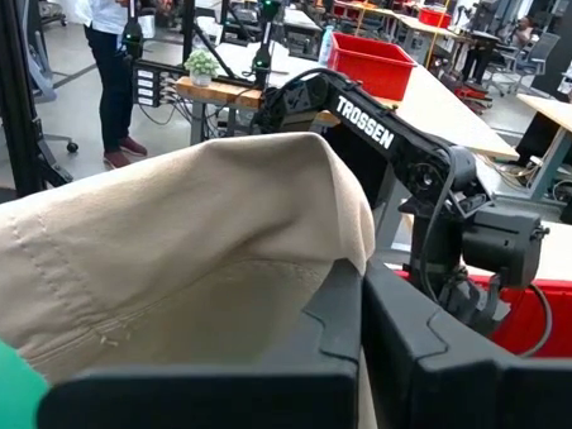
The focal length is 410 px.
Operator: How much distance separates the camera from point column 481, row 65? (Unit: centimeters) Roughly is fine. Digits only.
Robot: 485
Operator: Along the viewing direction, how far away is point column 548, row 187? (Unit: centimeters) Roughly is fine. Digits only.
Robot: 304
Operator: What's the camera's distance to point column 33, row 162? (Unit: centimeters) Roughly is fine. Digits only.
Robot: 65
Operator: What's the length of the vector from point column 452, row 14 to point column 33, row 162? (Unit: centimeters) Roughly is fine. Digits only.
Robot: 553
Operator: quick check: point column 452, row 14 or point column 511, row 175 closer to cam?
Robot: point column 511, row 175
